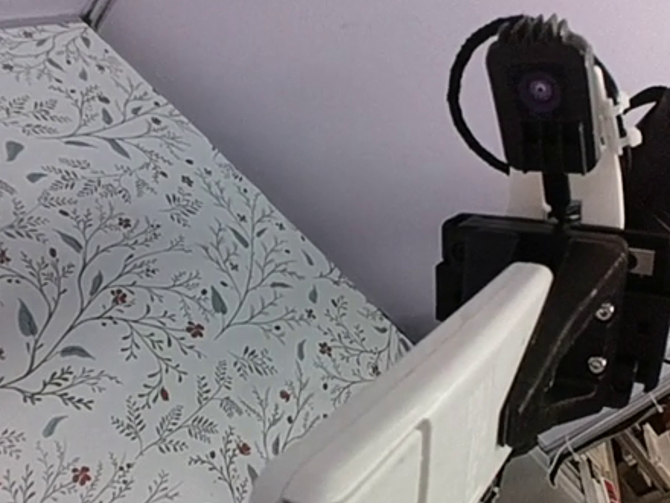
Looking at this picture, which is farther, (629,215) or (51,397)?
(51,397)

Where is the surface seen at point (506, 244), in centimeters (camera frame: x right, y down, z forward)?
(6.2, -0.3, 18.2)

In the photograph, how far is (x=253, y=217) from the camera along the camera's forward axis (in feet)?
2.06

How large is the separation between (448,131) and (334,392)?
0.35 metres

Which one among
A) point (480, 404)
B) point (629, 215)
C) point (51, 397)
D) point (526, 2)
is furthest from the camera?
point (526, 2)

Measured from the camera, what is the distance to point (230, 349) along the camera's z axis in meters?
0.47

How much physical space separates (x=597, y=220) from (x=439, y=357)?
124 millimetres

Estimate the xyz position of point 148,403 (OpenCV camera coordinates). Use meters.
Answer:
(-0.143, 0.115, 0.368)

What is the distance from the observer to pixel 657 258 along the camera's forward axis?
0.566ft

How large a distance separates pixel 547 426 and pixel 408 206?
0.55 metres

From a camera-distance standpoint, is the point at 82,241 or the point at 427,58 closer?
the point at 82,241

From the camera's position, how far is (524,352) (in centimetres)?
13.8

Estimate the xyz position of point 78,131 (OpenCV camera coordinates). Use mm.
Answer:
(-276, -132, 506)

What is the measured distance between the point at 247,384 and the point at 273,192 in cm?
35.0

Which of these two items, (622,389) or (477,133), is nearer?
(622,389)

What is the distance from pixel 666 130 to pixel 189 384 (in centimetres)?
38.0

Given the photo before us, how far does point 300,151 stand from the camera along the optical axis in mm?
703

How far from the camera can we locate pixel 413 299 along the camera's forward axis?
72.9cm

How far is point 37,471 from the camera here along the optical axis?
10.72 inches

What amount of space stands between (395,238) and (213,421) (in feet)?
1.27

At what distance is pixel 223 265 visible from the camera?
53.2cm

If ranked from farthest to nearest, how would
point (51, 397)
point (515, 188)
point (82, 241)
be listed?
point (82, 241) > point (51, 397) > point (515, 188)

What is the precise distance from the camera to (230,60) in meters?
0.69
